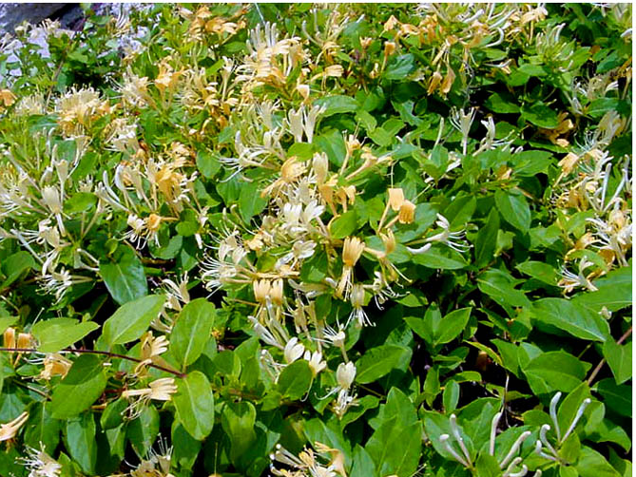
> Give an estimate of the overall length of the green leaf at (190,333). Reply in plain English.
I'd guess 5.5 centimeters.
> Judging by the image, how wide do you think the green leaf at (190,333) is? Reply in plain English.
It's about 2.7 centimeters across.
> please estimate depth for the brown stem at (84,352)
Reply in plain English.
65.7 centimeters, roughly.
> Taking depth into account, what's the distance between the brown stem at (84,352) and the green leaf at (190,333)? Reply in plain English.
7.9 centimeters
